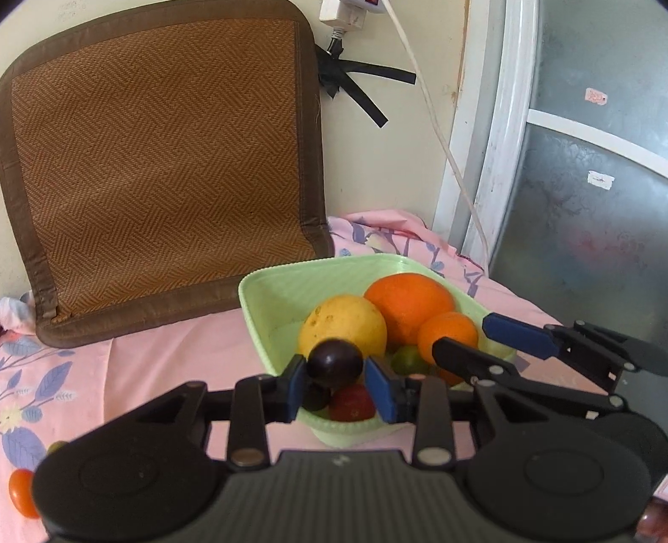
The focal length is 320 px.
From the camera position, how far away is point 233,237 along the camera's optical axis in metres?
0.358

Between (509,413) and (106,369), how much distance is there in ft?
0.882

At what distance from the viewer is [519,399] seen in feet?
0.253

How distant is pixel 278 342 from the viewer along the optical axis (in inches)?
10.13

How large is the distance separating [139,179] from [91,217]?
69 mm

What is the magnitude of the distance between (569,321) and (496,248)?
17.3 centimetres

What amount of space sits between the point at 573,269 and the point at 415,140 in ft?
1.014

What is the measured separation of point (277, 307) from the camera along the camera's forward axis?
0.272 m

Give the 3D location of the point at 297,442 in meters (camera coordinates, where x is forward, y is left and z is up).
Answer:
(0.174, 0.023, -0.105)

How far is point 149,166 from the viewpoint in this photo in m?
0.272

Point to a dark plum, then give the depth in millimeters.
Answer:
(335,363), 140 millimeters

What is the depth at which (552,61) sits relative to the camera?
298 millimetres

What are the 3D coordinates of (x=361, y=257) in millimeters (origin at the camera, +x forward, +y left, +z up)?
(304, -27, 14)

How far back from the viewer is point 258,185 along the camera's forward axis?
1.125 feet

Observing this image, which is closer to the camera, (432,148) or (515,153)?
(515,153)

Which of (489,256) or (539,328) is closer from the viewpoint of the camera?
(539,328)

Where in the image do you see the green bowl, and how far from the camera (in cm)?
(291,273), 27.4 cm

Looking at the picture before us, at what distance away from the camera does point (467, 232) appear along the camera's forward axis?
0.523m

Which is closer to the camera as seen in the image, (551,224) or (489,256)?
(551,224)
